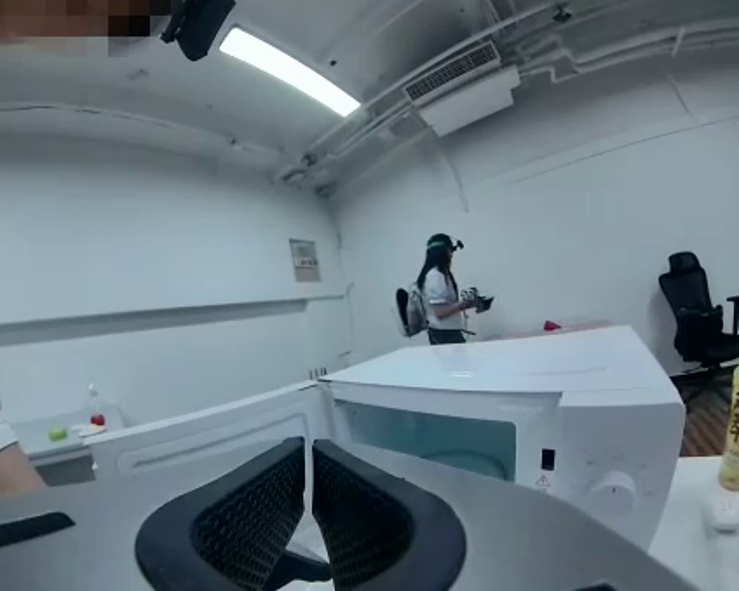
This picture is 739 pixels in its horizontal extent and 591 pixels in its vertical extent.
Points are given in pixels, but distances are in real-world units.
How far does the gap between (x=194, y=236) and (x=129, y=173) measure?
2.783 feet

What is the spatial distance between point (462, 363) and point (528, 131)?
115.82 inches

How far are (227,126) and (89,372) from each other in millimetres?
2454

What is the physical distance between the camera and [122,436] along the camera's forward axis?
0.649 ft

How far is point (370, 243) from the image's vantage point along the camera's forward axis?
3345 millimetres

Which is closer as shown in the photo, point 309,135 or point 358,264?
point 309,135

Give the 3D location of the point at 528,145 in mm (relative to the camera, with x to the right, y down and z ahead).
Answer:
(1609, -1436, 2303)

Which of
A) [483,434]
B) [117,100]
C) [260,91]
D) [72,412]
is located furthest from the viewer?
[260,91]

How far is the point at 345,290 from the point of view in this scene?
3.569m

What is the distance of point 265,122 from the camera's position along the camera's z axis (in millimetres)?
2290

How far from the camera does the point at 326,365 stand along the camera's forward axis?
3.085 meters

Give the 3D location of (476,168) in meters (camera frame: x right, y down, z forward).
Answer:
(1.144, -1.299, 2.599)

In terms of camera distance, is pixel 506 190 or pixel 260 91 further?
pixel 506 190

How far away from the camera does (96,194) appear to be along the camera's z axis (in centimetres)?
134.6

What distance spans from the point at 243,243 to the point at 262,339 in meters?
1.018

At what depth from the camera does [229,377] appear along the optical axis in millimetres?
2127

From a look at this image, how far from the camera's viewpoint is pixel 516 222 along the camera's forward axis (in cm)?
245.7

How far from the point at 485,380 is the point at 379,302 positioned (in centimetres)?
302.9

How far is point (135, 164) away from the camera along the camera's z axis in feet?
5.337

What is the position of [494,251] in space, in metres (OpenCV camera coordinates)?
(1.248, -0.430, 2.597)

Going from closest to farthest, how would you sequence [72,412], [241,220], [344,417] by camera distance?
[344,417], [72,412], [241,220]

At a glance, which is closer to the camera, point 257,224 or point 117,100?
point 117,100

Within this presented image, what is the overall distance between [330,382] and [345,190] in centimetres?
347.3
